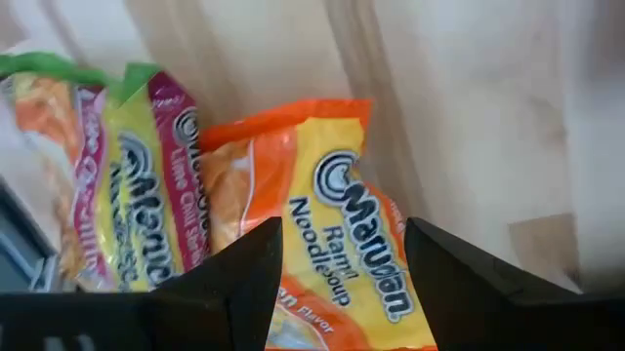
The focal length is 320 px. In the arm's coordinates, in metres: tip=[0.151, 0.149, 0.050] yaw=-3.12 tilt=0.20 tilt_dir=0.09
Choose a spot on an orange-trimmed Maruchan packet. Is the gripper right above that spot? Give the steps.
Orange-trimmed Maruchan packet: pixel (332, 243)
Going straight down, the gripper lands at: (353, 206)
Offset right in the picture ~ -0.008 m
Offset up in the picture ~ -0.018 m
Picture right, in the arm's axes = (cos(yaw), sin(yaw)) = (cos(-3.12), sin(-3.12)) = (-1.000, -0.022)
Picture up, in the arm's axes = (-sin(yaw), cos(yaw)) = (0.022, -1.000)
Move = offset right * picture right + offset up * picture up = -0.008 * (-1.000, -0.022) + (-0.018) * (0.022, -1.000) = (0.008, 0.018) m
Target = tip + move = (0.151, 0.149) + (0.008, 0.018) = (0.159, 0.167) m
Distance to move = sqrt(0.008**2 + 0.018**2) = 0.01970 m
Lined up (within 0.02 m)? 0.01970 < 0.02, so yes
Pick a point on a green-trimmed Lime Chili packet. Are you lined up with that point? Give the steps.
Green-trimmed Lime Chili packet: pixel (128, 195)
Going straight down, the gripper lands at: (353, 206)
Offset right in the picture ~ -0.090 m
Offset up in the picture ~ 0.004 m
Picture right, in the arm's axes = (cos(yaw), sin(yaw)) = (cos(-3.12), sin(-3.12)) = (-1.000, -0.022)
Picture up, in the arm's axes = (-sin(yaw), cos(yaw)) = (0.022, -1.000)
Move = offset right * picture right + offset up * picture up = -0.090 * (-1.000, -0.022) + 0.004 * (0.022, -1.000) = (0.090, -0.002) m
Target = tip + move = (0.151, 0.149) + (0.090, -0.002) = (0.241, 0.147) m
Distance to move = sqrt(0.090**2 + (-0.002)**2) = 0.090 m
Lined up (within 0.02 m)? 0.090 >= 0.02, so no
